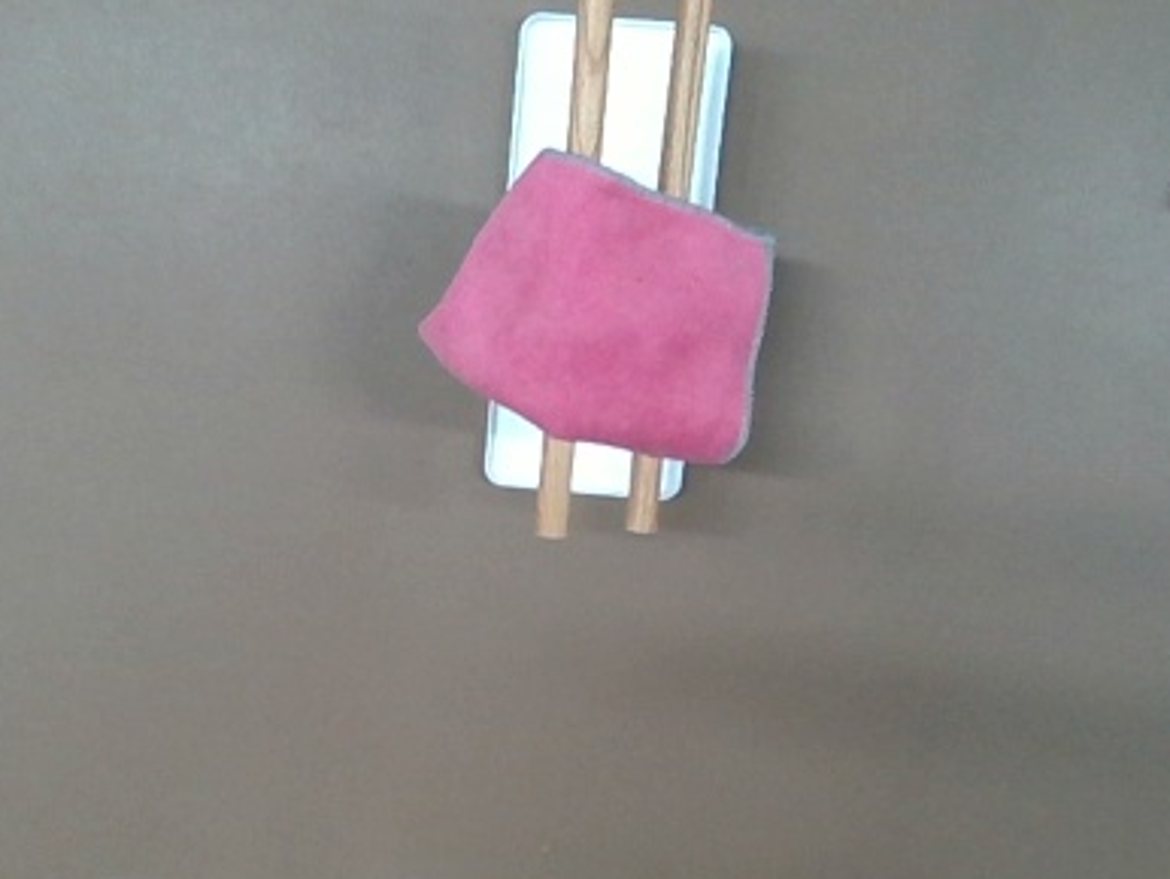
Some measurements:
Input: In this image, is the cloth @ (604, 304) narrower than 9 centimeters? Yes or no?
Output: No.
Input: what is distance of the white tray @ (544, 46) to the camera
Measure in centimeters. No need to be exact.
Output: 59
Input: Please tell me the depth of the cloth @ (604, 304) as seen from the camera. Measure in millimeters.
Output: 494
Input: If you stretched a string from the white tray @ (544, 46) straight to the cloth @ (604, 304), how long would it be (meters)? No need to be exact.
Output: 0.17
